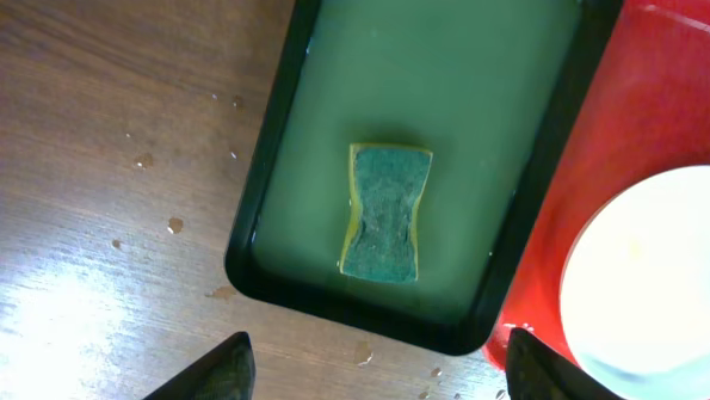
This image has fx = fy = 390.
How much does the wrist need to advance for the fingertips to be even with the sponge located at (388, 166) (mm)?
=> 174 mm
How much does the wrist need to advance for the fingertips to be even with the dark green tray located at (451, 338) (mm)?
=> 149 mm
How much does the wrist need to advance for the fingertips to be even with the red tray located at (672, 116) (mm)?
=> 219 mm
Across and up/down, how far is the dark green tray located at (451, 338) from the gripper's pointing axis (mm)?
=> right: 52 mm; down: 139 mm
